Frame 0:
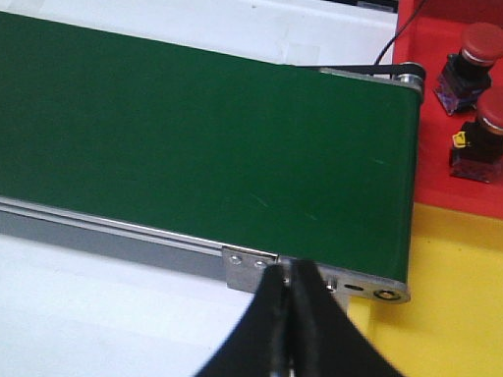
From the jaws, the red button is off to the right as seen in the photo.
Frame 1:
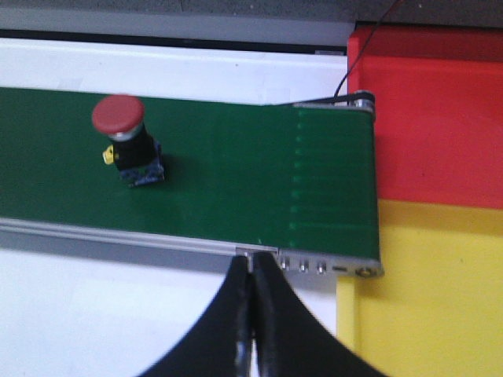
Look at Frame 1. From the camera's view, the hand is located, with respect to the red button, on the right.
